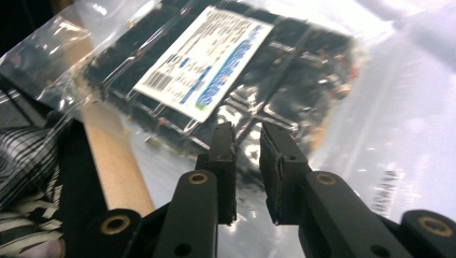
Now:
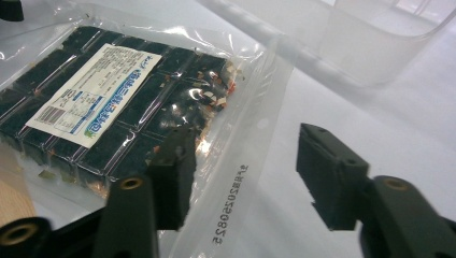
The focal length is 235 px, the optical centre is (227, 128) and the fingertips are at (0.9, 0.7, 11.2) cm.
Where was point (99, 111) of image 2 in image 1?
[209, 82]
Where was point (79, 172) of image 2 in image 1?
[190, 146]
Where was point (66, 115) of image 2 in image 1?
[174, 83]
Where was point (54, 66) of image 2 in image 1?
[155, 26]
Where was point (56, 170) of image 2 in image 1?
[163, 139]
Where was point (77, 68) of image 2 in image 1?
[181, 31]
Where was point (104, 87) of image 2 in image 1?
[212, 56]
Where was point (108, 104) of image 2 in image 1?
[218, 76]
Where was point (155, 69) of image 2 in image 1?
[267, 41]
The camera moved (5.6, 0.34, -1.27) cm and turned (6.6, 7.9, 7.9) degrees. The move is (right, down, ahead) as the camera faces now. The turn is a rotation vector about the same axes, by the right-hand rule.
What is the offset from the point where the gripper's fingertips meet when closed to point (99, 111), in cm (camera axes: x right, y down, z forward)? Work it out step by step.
In image 1: (209, 82)
Lens distortion: small
Corrected for the turn = (209, 82) rotated by (-6.6, -7.9, -7.9) degrees = (172, 114)
Parallax in x = 172 - 99 = 73 px
Pixels from centre = 172 - 227 = -55 px
Depth = (focal length * move right - pixels from centre * move ahead) / parallax = (235 * 5.6 - (-55) * (-1.27)) / 73 = (1316 - 69.85) / 73 = 1246.15 / 73 = 17.1 cm
Right of the camera = (x - centre x) * depth / focal length = (99 - 227) * 17.1 / 235 = -9.3 cm
Down from the camera = (y - centre y) * depth / focal length = (111 - 128) * 17.1 / 235 = -1.2 cm
Offset = (right, down, depth) - fingertips = (-9.3, -1.2, 17.1) - (0.9, 0.7, 11.2) = (-10.2, -1.9, 5.9) cm
Between the fingers? no
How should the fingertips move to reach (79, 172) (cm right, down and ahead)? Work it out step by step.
In image 1: (190, 146)
Lens distortion: small
Corrected for the turn = (190, 146) rotated by (-6.6, -7.9, -7.9) degrees = (160, 182)
Parallax in x = 160 - 79 = 81 px
Pixels from centre = 160 - 227 = -67 px
Depth = (focal length * move right - pixels from centre * move ahead) / parallax = (235 * 5.6 - (-67) * (-1.27)) / 81 = (1316 - 85.09) / 81 = 1230.91 / 81 = 15.2 cm
Right of the camera = (x - centre x) * depth / focal length = (79 - 227) * 15.2 / 235 = -9.6 cm
Down from the camera = (y - centre y) * depth / focal length = (172 - 128) * 15.2 / 235 = 2.8 cm
Offset = (right, down, depth) - fingertips = (-9.6, 2.8, 15.2) - (0.9, 0.7, 11.2) = (-10.5, 2.1, 4.0) cm
Between the fingers? no
